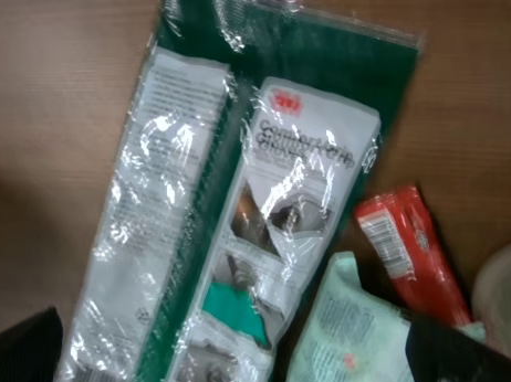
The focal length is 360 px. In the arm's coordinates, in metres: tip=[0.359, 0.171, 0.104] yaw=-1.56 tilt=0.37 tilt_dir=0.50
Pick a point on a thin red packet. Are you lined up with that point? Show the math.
Thin red packet: pixel (394, 219)
Where the gripper would land: (267, 247)
Gap right in the picture ≈ 0.063 m
Gap up in the picture ≈ 0.016 m
Picture right, in the arm's axes = (cos(yaw), sin(yaw)) = (cos(-1.56), sin(-1.56)) = (0.011, -1.000)
Picture up, in the arm's axes = (-sin(yaw), cos(yaw)) = (1.000, 0.011)
Move = gap right * picture right + gap up * picture up = 0.063 * (0.011, -1.000) + 0.016 * (1.000, 0.011) = (0.017, -0.063) m
New position = tip + move = (0.359, 0.171) + (0.017, -0.063) = (0.376, 0.108) m
Length of the move = sqrt(0.017^2 + (-0.063)^2) = 0.065 m
Lined up (within 0.02 m)? 0.065 >= 0.02, so no
